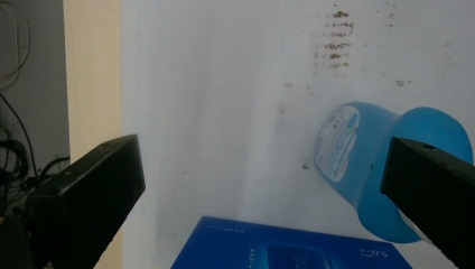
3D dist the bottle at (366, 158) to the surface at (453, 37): 9 inches.
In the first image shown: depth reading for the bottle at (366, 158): 6 inches.
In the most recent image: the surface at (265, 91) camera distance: 12 inches.
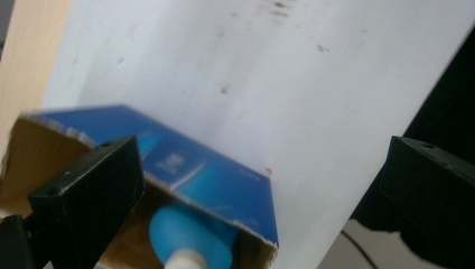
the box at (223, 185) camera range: 10 inches.
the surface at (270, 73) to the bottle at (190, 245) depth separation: 5 inches.
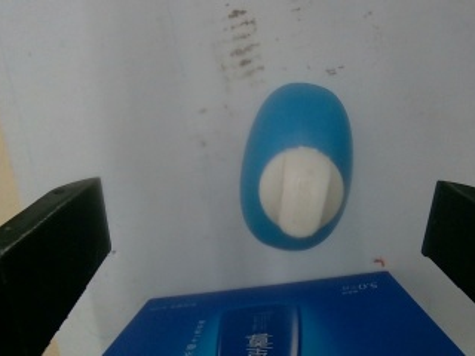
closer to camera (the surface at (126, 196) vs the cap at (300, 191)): The cap at (300, 191).
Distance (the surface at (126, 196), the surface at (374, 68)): 11 inches.
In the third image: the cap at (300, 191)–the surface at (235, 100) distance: 8 inches.
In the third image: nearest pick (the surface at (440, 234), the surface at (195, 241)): The surface at (440, 234).
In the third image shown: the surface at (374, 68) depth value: 12 inches.
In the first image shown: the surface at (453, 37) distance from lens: 10 inches.
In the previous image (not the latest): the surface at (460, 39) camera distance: 12 inches.
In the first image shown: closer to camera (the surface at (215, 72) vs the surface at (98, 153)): The surface at (98, 153).
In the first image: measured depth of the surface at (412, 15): 10 inches.
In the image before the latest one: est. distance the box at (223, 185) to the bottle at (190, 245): 3 inches.
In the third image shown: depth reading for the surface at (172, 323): 11 inches.
